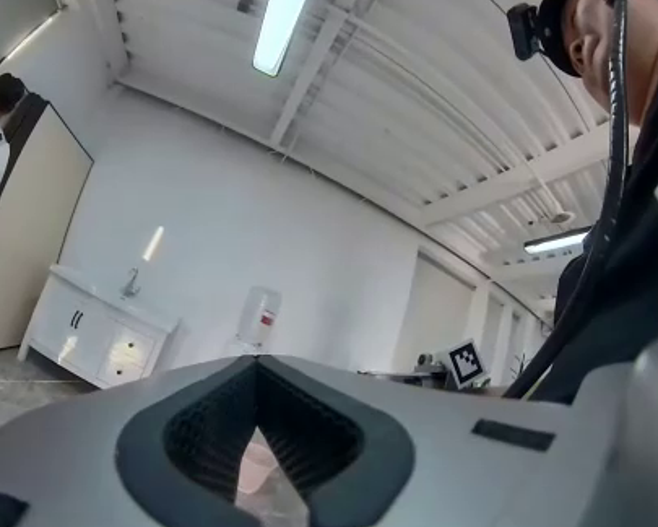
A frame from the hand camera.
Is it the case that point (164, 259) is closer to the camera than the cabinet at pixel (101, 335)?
No.
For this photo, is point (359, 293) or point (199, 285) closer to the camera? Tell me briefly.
I'd say point (199, 285).
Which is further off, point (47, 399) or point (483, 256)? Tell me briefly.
That's point (483, 256).
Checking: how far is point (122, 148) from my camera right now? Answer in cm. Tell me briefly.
I'd say 172 cm.
